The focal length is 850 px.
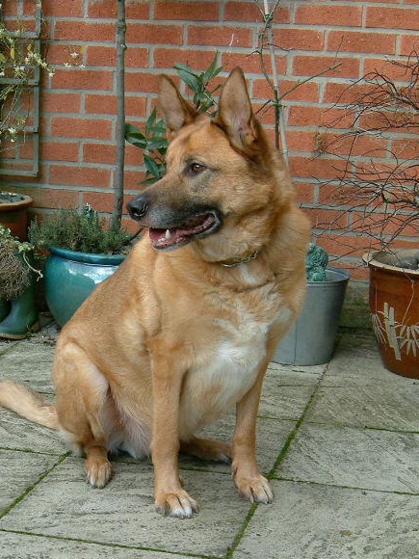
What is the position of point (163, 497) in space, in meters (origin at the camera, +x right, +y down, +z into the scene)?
(-0.18, 0.84, 3.28)

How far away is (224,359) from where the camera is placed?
3.22m

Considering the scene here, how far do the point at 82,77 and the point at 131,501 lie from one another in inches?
128

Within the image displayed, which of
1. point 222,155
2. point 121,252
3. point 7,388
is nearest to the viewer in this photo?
point 222,155

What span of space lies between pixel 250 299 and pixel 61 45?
3.12 meters

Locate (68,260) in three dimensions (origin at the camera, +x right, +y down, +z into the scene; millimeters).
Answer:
(-862, -115, 5233)

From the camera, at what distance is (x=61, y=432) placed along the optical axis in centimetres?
376

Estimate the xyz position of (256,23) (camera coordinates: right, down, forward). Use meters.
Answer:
(0.30, -1.61, 5.41)

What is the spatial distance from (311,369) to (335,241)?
966mm

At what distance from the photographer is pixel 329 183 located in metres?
5.51

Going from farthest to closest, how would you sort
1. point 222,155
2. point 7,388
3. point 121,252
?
point 121,252, point 7,388, point 222,155

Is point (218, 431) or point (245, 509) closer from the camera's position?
point (245, 509)

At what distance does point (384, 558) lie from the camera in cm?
296

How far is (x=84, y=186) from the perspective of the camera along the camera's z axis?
5.79 meters

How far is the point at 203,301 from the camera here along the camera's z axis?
3.20 meters

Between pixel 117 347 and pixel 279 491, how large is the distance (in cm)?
89

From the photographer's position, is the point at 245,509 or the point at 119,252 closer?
the point at 245,509

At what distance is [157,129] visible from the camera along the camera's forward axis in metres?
5.13

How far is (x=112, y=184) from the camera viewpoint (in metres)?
5.76

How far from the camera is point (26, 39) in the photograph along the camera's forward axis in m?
5.65

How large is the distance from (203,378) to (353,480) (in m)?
0.85

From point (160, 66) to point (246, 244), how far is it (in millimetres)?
2694
